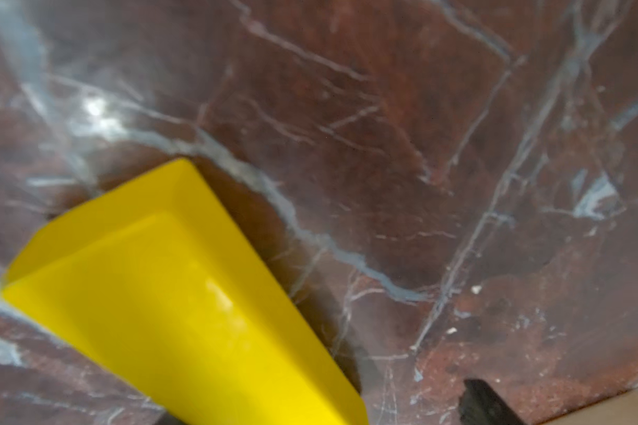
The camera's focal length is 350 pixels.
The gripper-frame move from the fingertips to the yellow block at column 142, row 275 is 0.029 metres to the left, 0.056 metres up and 0.021 metres back.
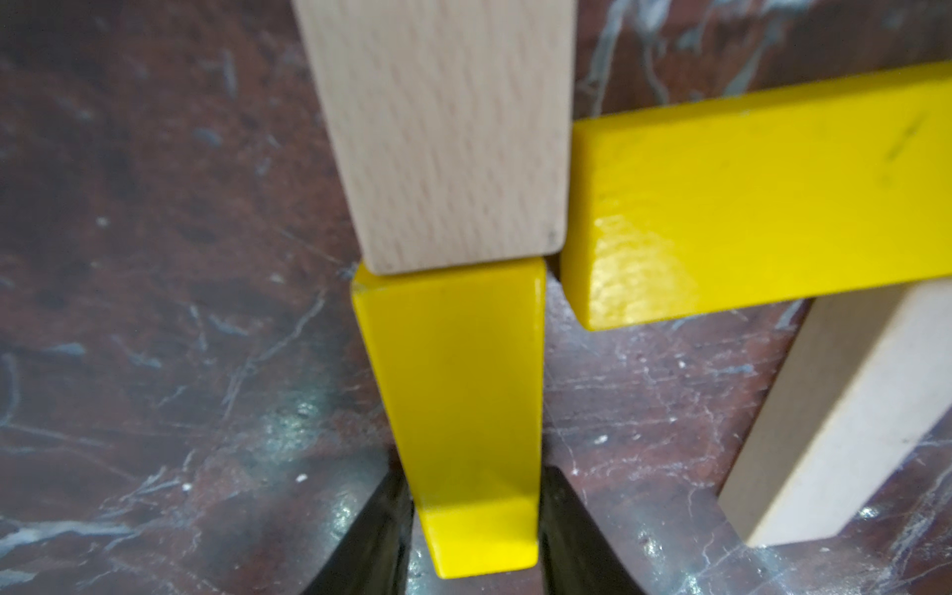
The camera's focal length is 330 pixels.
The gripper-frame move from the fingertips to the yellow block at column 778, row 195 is 0.043 metres to the right, 0.079 metres up and 0.014 metres back.
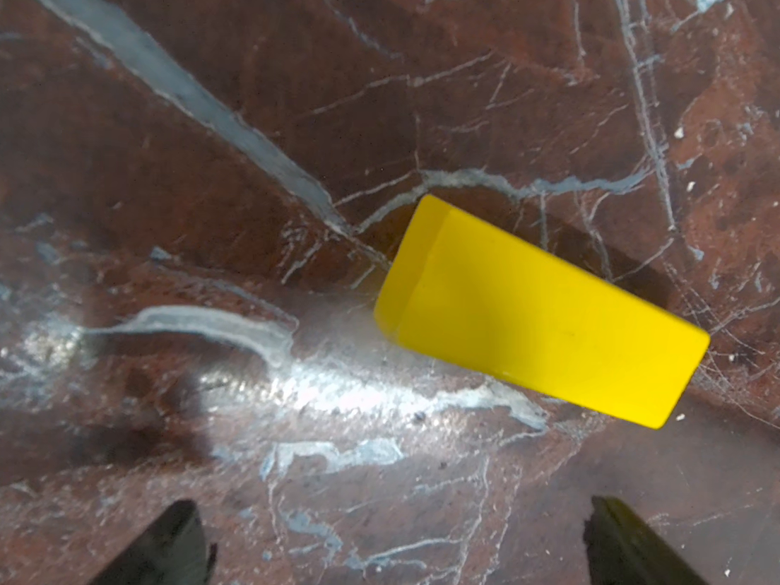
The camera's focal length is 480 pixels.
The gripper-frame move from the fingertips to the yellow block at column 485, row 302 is 0.019 metres to the right, 0.033 metres up and 0.025 metres forward.
